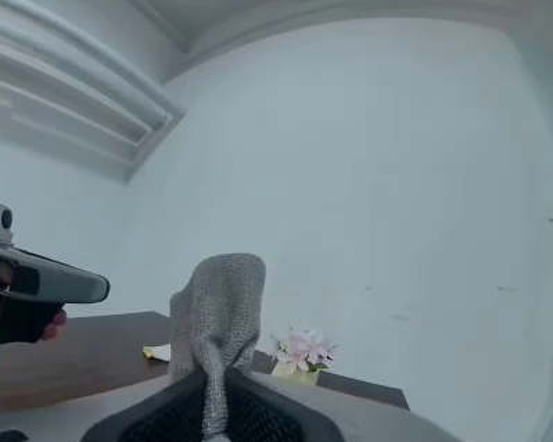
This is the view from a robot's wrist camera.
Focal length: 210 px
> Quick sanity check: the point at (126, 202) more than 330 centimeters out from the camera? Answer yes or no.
No
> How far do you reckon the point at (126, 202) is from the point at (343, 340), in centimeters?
164.3 centimeters
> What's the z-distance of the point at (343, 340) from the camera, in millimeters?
701 millimeters
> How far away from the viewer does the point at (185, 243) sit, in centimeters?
106.1 centimeters
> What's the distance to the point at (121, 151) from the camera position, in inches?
55.7 inches
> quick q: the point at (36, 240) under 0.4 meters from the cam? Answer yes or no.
No
